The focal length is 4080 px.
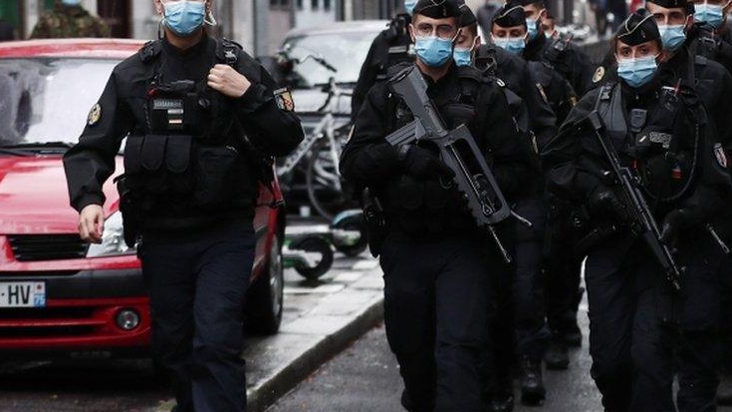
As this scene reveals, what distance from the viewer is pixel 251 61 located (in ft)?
45.6

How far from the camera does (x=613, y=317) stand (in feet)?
47.6

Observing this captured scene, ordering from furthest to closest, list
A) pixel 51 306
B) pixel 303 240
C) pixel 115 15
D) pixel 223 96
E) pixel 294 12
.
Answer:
1. pixel 294 12
2. pixel 115 15
3. pixel 303 240
4. pixel 51 306
5. pixel 223 96

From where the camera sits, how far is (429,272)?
1465 centimetres

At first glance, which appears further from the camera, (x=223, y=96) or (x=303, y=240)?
(x=303, y=240)

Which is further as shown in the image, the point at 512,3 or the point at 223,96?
the point at 512,3

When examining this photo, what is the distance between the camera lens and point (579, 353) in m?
21.1

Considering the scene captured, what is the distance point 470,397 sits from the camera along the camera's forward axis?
1440 centimetres

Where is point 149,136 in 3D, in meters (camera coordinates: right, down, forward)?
(-0.72, -0.23, 13.63)

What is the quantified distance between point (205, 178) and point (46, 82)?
658cm

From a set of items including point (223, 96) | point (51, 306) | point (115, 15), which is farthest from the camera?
point (115, 15)

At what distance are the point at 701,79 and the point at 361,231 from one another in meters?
13.0

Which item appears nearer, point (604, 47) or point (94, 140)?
point (94, 140)

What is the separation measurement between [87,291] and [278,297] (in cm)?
408

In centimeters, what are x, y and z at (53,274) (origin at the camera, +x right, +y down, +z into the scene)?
(-134, 29, 1752)

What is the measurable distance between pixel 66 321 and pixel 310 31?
70.1 feet

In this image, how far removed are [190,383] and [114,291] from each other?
12.6 ft

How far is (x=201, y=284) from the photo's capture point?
13.7 metres

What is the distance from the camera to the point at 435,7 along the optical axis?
48.0 ft

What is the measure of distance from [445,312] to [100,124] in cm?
151

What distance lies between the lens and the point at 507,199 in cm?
1458

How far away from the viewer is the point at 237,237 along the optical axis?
13.8 meters

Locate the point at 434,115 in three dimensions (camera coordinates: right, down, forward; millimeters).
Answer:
(241, -318, 14327)
